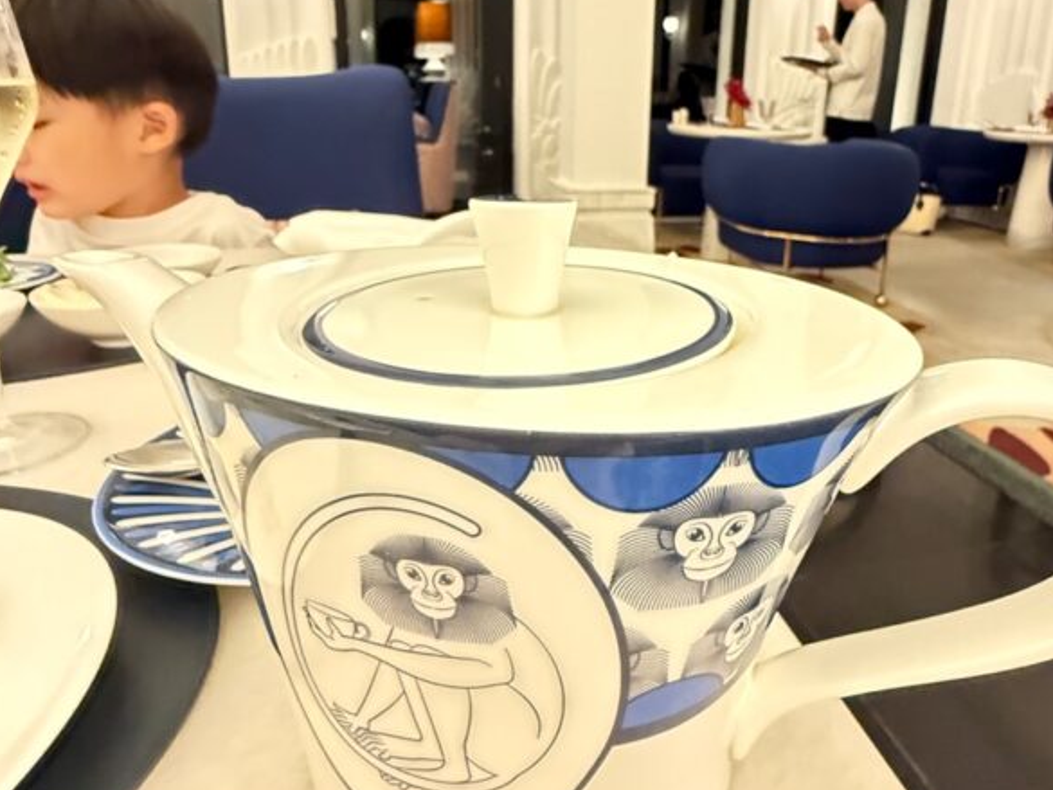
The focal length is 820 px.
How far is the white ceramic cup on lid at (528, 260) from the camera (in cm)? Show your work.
Endpoints: (522, 201), (522, 319)
Physical span ≈ 3.2 cm
Span in the image = 319 - 201 = 118 px
Depth = focal length * physical span / span in the image = 820 * 3.2 / 118 = 22.2 cm
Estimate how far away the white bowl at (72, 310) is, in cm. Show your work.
Endpoints: (34, 289), (129, 347)
Physical span ≈ 8.5 cm
Span in the image = sqrt((129 - 34)^2 + (347 - 289)^2) = 111 px
Depth = focal length * physical span / span in the image = 820 * 8.5 / 111 = 62.8 cm
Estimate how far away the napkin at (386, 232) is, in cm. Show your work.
Endpoints: (274, 237), (472, 218)
Physical span ≈ 12.7 cm
Span in the image = sqrt((472 - 274)^2 + (237 - 218)^2) = 199 px
Depth = focal length * physical span / span in the image = 820 * 12.7 / 199 = 52.3 cm
